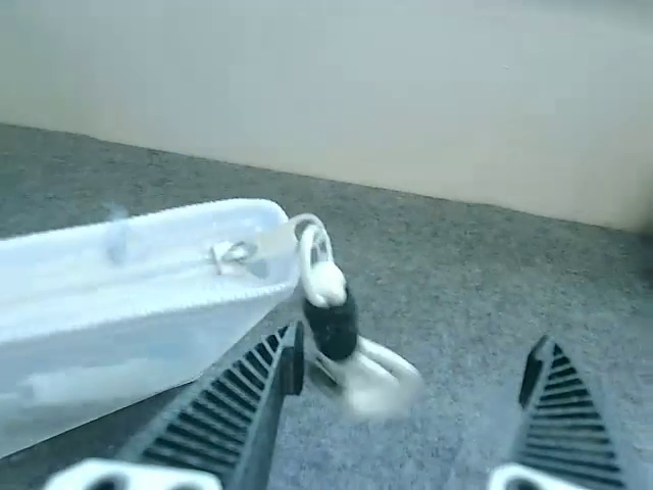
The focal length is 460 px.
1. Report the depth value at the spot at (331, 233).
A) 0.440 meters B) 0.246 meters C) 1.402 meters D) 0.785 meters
A) 0.440 meters
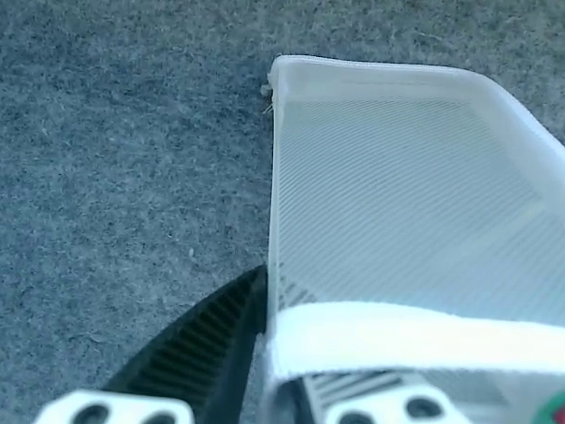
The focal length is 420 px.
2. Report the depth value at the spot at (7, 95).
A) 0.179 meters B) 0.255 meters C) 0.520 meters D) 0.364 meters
B) 0.255 meters
